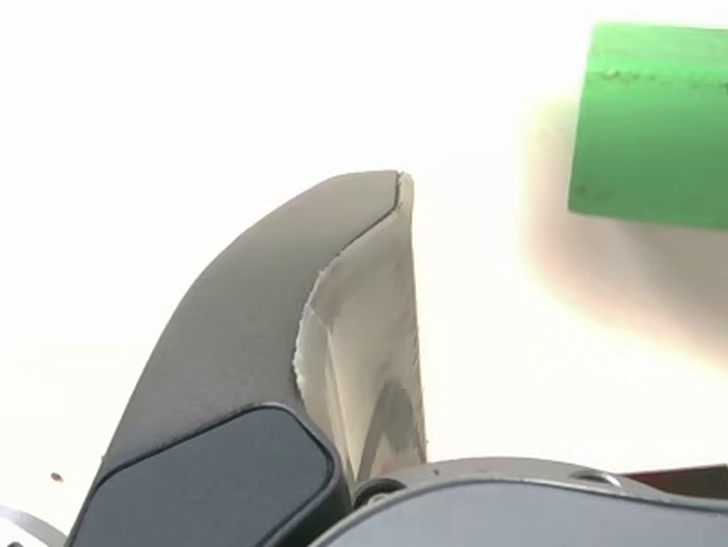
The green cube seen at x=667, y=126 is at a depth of 6 inches.
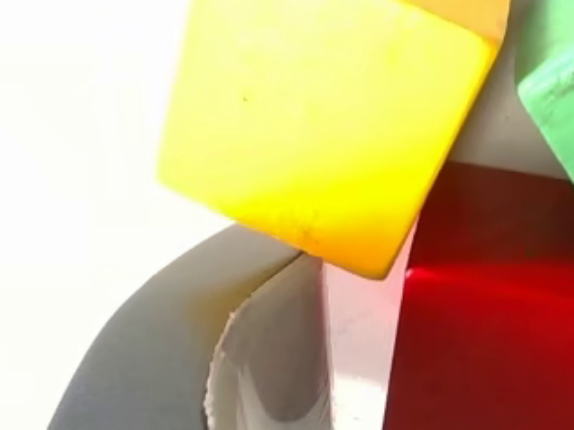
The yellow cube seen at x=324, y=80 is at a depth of 4 inches.
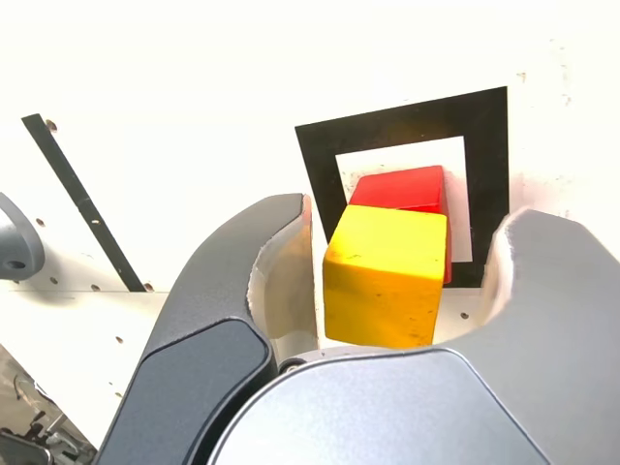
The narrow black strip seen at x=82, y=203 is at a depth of 11 inches.
